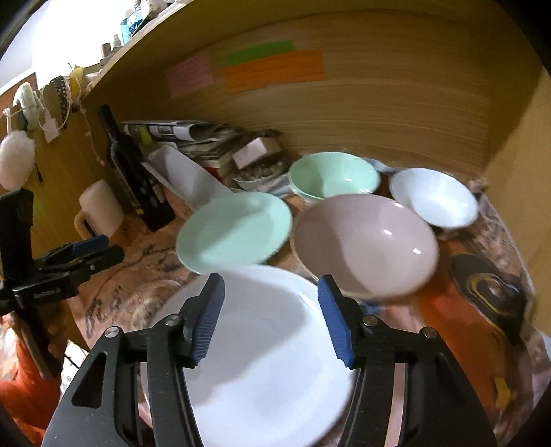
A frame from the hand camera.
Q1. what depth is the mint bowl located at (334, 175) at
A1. 37.4 cm

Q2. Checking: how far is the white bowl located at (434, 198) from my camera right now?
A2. 27.4 cm

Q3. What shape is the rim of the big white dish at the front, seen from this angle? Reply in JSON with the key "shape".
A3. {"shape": "oval"}

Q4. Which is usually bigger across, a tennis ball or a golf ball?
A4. A tennis ball is usually bigger across than a golf ball.

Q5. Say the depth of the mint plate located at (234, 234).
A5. 33.1 cm

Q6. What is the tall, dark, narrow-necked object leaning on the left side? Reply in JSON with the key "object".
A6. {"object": "bottle"}

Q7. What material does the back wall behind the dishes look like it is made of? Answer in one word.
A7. Wood

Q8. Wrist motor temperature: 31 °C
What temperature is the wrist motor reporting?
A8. The wrist motor is reporting 31 °C.

